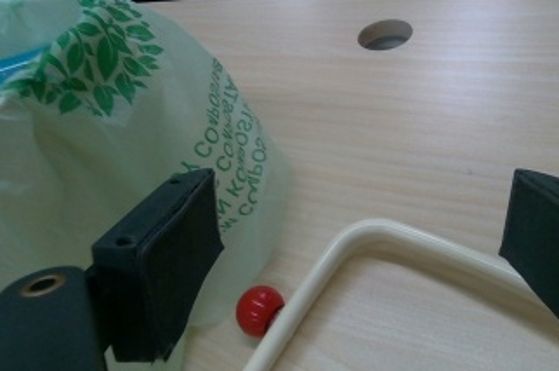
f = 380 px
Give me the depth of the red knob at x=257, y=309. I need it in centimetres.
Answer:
18.4 centimetres or so.
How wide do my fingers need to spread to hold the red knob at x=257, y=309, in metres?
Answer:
It's about 0.020 metres across.
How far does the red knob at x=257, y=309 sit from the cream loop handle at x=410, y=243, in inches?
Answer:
Around 3.5 inches, point to point.
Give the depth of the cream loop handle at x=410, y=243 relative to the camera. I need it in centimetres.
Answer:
20.8 centimetres.
